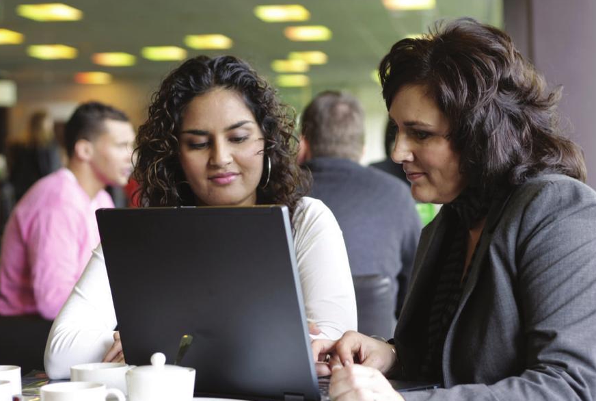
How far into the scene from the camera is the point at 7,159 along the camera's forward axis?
31.1 ft

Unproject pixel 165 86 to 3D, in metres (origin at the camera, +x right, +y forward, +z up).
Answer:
(-0.32, 2.06, 0.27)

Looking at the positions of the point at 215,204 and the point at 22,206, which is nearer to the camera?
the point at 215,204

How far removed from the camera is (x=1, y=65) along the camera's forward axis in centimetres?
1639

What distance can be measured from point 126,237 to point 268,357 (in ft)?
0.94

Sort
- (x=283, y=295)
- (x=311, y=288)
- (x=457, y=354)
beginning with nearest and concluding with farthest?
(x=283, y=295) → (x=457, y=354) → (x=311, y=288)

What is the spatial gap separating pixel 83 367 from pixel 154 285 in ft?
0.65

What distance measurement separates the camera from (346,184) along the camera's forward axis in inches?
129

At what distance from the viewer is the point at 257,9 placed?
10641 millimetres

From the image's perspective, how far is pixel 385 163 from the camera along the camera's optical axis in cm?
466

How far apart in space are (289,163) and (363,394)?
99 centimetres

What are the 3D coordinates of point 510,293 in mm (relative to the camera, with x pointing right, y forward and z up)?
(334, 1359, -146)

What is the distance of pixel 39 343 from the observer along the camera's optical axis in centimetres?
286

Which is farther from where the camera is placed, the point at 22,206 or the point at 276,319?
the point at 22,206

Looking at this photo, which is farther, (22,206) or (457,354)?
(22,206)

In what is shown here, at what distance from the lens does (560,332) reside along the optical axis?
4.13 feet

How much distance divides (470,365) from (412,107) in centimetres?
46

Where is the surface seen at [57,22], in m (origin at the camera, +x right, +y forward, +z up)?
(-3.14, 11.27, 2.32)

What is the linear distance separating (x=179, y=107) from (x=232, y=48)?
39.2 feet

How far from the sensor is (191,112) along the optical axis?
2032 mm

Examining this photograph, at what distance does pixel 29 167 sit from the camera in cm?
841

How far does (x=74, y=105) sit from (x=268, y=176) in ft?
57.9

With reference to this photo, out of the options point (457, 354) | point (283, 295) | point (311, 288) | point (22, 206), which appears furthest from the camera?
point (22, 206)
